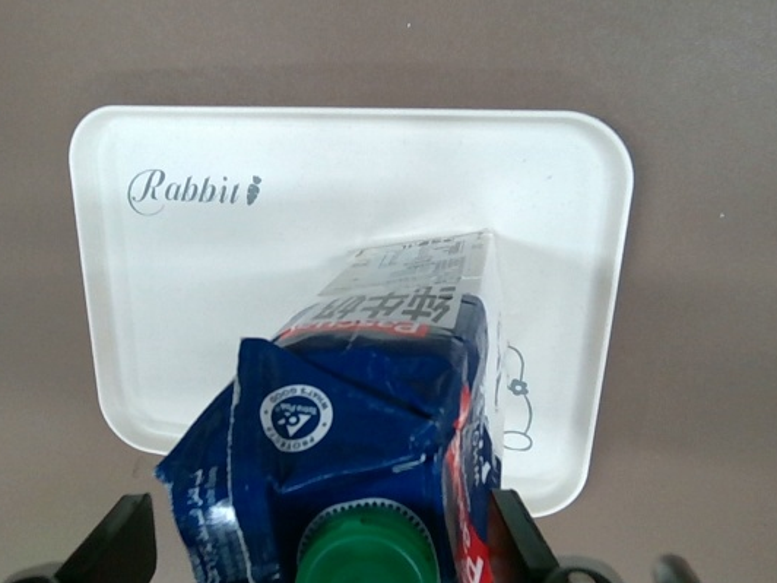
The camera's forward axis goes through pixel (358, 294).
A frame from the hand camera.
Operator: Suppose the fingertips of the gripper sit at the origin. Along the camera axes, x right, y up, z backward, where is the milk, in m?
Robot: (0.013, 0.038, 0.023)
